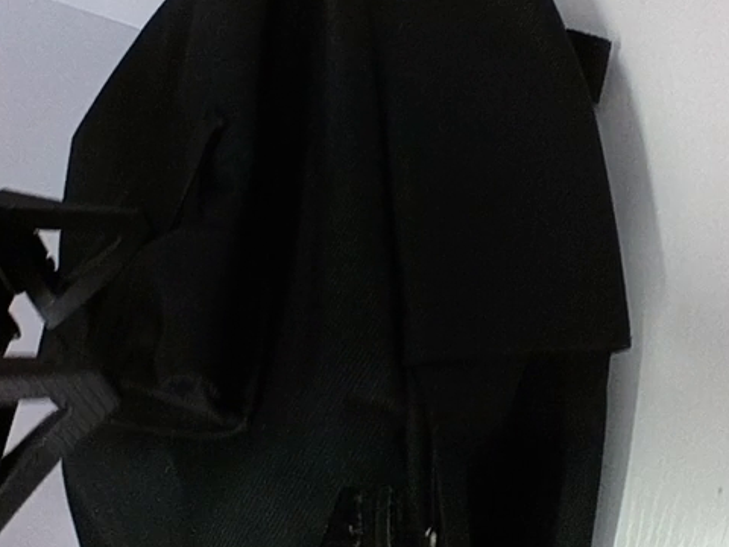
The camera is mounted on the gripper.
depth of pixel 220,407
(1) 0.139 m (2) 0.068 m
(1)
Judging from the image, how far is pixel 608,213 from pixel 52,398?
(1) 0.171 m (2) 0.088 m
(1)
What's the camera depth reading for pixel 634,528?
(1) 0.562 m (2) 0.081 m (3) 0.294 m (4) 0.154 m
(4)
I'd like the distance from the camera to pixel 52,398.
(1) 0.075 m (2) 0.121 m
(2)
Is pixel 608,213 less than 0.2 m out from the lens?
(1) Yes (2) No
(1)
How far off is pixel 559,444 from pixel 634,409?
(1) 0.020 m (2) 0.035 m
(2)
